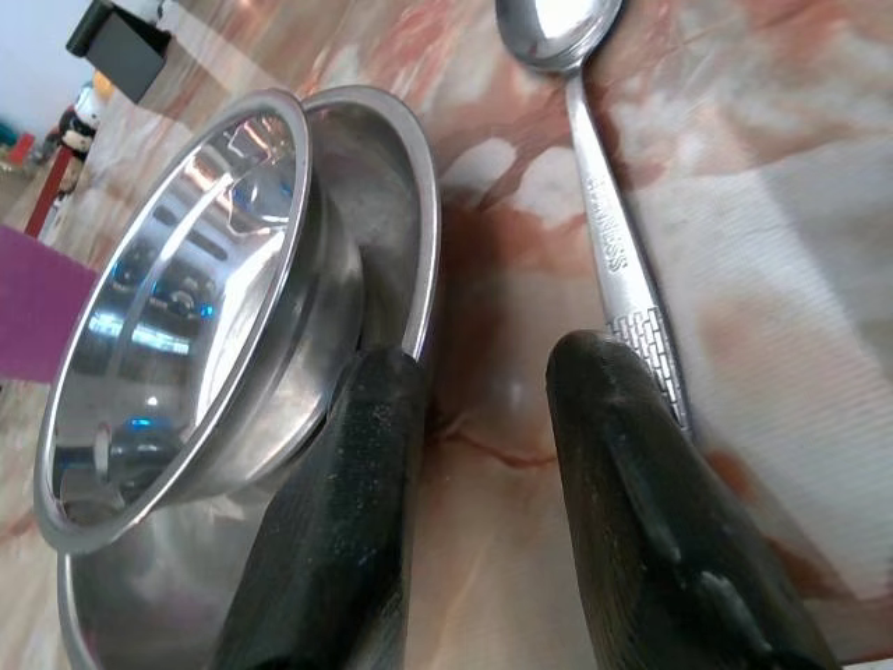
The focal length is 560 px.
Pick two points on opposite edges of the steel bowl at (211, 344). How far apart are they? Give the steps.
Actual size ≈ 10.3 cm
Endpoints: (115, 537), (311, 146)
Apparent size = √((311 − 115)² + (537 − 146)²) = 437 px
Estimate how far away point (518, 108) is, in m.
0.172
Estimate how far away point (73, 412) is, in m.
0.196
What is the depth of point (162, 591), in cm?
17.5
